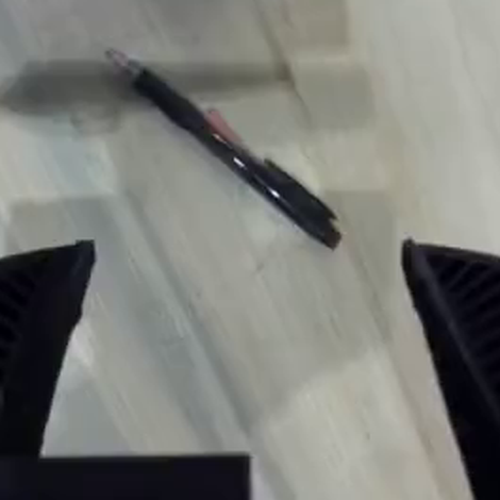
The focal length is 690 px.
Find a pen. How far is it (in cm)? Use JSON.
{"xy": [234, 153], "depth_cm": 33.0}
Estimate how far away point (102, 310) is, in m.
0.341
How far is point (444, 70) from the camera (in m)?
0.343
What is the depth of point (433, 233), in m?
0.364
